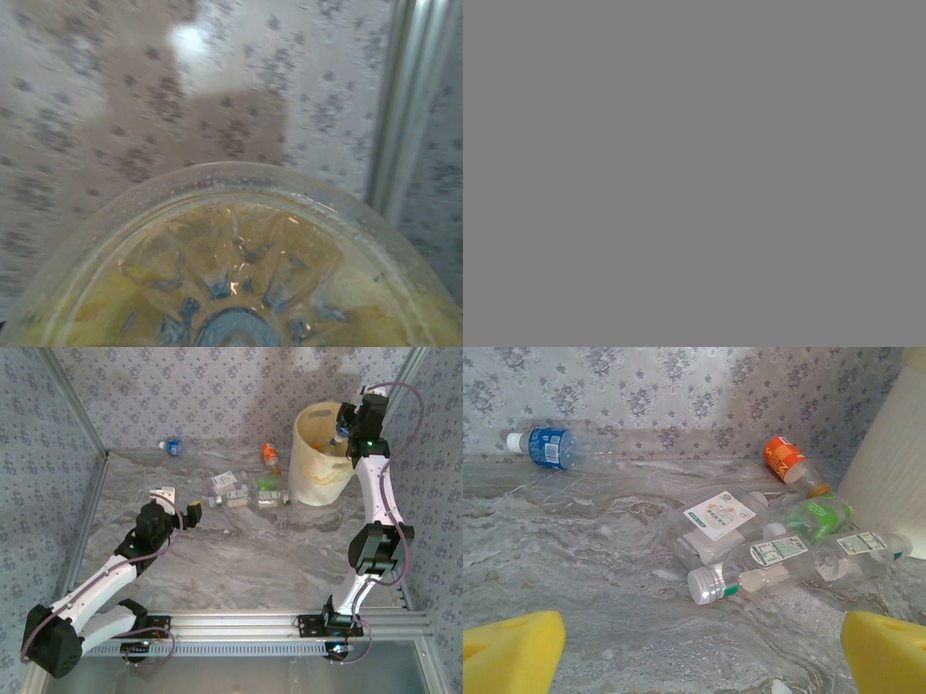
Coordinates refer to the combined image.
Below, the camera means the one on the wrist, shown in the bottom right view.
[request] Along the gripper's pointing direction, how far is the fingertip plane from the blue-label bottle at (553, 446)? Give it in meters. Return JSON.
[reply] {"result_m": 0.368}
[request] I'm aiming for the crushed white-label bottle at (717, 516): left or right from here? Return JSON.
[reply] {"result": "right"}
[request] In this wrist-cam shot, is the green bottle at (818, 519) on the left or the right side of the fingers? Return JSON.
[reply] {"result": "right"}
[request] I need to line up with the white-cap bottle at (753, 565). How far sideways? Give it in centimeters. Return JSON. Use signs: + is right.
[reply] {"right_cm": 5.9}
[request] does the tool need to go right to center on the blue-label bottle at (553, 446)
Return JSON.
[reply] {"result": false}
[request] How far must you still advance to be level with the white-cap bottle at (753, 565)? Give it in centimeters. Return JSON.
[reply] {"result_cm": 20.4}
